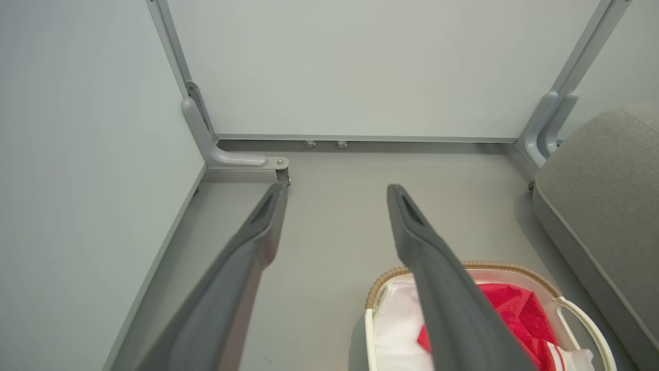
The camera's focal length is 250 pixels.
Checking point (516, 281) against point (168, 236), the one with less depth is point (516, 281).
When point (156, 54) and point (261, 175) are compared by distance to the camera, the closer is point (156, 54).
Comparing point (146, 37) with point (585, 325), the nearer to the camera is point (585, 325).
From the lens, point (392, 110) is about 66.0 centimeters away.
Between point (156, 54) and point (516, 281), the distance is 67.7 centimeters.
